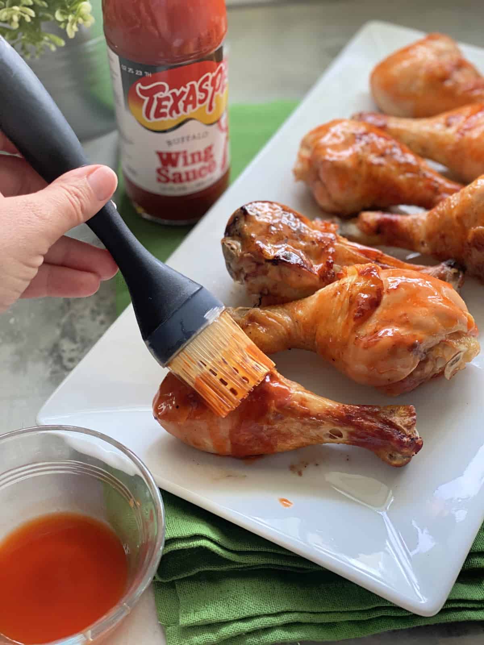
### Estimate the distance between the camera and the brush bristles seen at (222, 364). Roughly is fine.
The depth is 519 millimeters.

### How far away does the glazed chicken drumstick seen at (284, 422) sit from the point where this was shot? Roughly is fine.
Estimated at 528 millimeters.

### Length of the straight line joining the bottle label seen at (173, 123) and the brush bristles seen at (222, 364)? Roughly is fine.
My estimate is 177 millimeters.

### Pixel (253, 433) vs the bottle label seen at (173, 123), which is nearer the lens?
Pixel (253, 433) is the nearer one.

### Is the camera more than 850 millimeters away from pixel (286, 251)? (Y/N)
N

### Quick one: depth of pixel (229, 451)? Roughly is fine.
Roughly 532 millimeters from the viewpoint.

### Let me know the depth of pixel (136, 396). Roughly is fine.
I'd say 569 millimeters.

